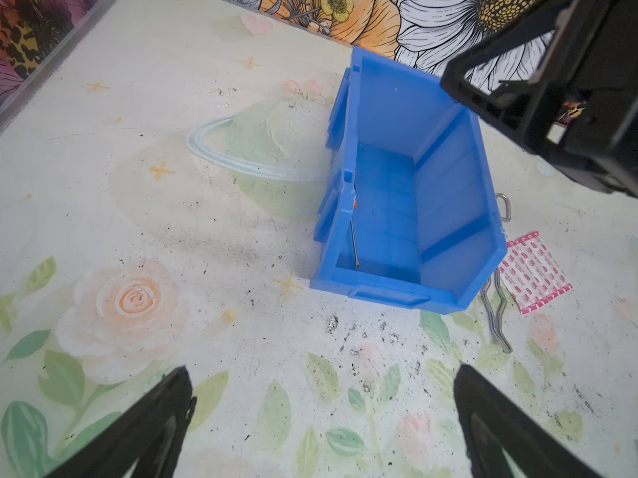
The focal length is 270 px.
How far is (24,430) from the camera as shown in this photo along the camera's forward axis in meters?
0.203

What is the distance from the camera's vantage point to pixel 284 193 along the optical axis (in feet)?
1.088

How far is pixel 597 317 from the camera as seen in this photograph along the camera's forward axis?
378 mm

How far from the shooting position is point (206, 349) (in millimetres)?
249

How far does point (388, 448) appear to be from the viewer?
252mm

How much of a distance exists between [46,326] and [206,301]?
0.401ft

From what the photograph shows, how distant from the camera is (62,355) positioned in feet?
0.735

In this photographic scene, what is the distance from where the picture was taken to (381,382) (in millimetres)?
274

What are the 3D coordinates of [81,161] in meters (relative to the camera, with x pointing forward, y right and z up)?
(0.290, -0.252, 0.077)

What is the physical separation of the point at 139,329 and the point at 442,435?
0.988 feet

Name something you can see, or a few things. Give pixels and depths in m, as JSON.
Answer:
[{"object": "pink patterned packet", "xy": [535, 273], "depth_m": 0.382}]

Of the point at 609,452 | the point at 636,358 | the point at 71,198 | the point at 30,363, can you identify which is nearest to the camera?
the point at 30,363

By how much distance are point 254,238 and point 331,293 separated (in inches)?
4.02

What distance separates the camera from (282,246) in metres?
0.304

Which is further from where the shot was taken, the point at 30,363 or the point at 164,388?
the point at 30,363

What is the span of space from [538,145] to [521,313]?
30.1 cm

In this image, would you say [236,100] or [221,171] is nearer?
[221,171]

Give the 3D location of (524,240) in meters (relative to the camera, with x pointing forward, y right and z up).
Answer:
(0.402, 0.314, -0.001)
